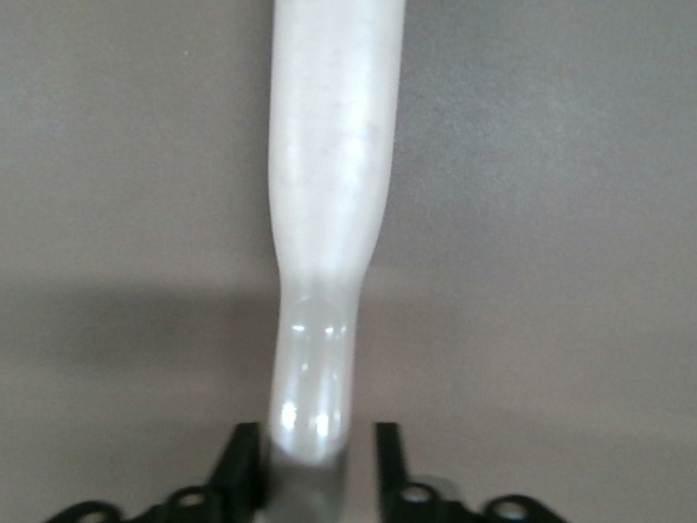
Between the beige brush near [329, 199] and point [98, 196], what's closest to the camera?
the beige brush near [329, 199]
